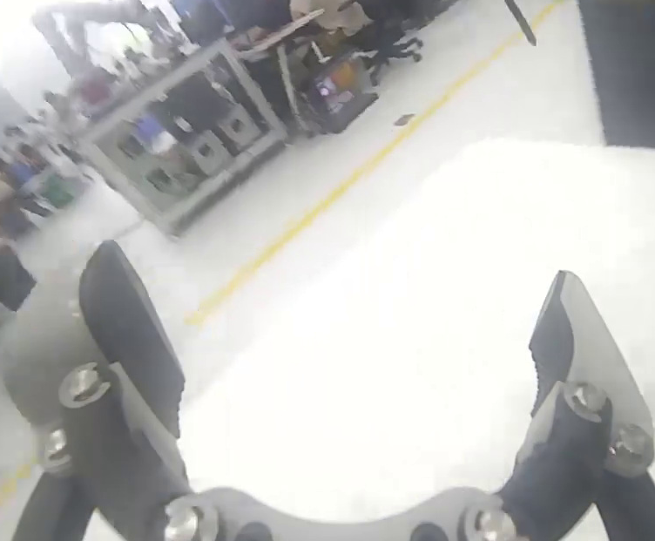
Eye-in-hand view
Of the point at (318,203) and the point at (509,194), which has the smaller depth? The point at (509,194)
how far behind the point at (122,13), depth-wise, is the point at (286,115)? 2.6 ft
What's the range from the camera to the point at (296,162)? 10.1 ft
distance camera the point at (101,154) 8.9 ft
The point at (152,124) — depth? 10.0 ft
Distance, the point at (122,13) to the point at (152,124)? 2.4 ft
